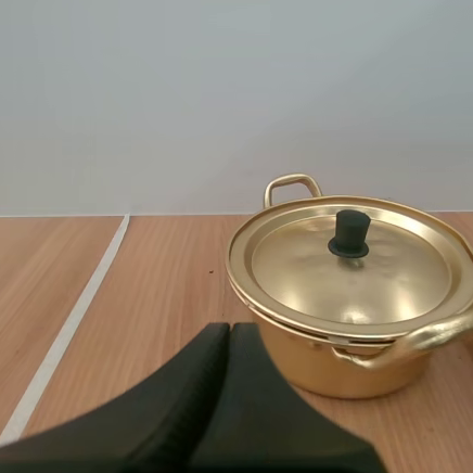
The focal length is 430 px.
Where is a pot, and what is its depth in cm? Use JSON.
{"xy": [355, 285], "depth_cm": 25.8}
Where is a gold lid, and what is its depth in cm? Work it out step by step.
Pixel: (420, 275)
Opposite edges: (236, 233), (472, 305)
Span in pixels = sqrt((472 - 236)^2 + (305 - 233)^2) = 247 px
Physical span: about 16.5 cm
Distance = focal length * physical span / span in pixels = 430 * 16.5 / 247 = 28.7 cm
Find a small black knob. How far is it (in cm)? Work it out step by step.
Pixel: (348, 243)
Opposite edges: (347, 257), (350, 210)
Span in pixels = sqrt((350 - 347)^2 + (257 - 210)^2) = 47 px
Physical span: about 3.2 cm
Distance = focal length * physical span / span in pixels = 430 * 3.2 / 47 = 29.3 cm
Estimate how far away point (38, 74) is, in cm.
41.5
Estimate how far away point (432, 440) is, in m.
0.249
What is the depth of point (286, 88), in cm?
43.0
